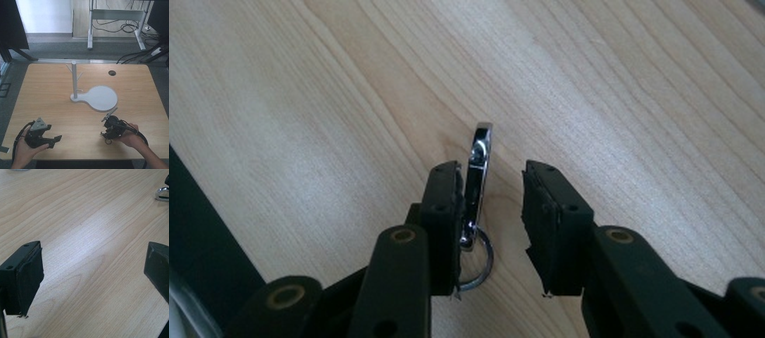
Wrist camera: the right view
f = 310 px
How much more distant than the spot at pixel (x=551, y=281) is the spot at pixel (x=260, y=203)? 0.056 m
Is the spot at pixel (x=609, y=156) less than 0.2 m away from where the picture was taken? yes
How far does the spot at pixel (x=695, y=282) lie from the point of view of this shot? 0.118 m
How far into the scene is the spot at pixel (x=353, y=256), counting from the camera? 0.130 m
Report the depth value at the spot at pixel (x=517, y=62). 0.127 m
Work out how far the spot at pixel (x=194, y=87) is from the camera's viewpoint. 0.139 m
